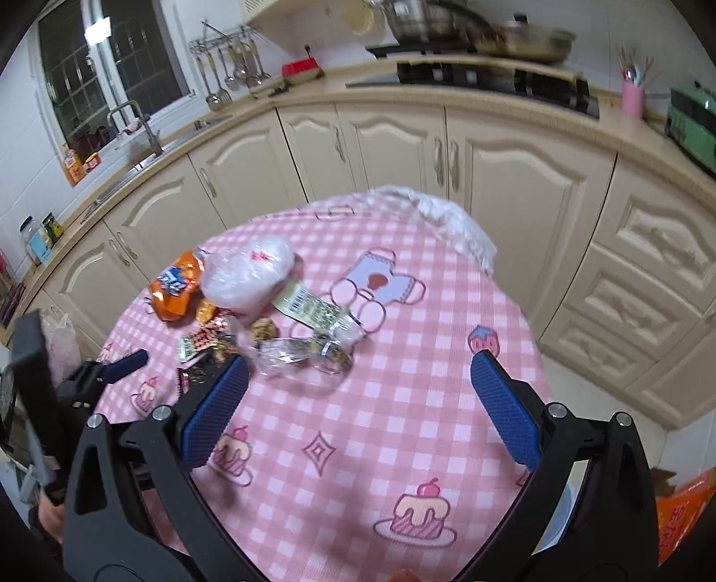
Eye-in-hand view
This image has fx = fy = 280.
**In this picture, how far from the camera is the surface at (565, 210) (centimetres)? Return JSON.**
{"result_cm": 48.0}

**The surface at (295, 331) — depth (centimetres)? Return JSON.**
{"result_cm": 25.3}

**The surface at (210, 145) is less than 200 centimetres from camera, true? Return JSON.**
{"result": true}

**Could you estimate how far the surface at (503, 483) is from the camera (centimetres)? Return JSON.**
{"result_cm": 12.8}

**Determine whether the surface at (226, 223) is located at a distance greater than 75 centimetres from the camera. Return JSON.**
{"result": true}

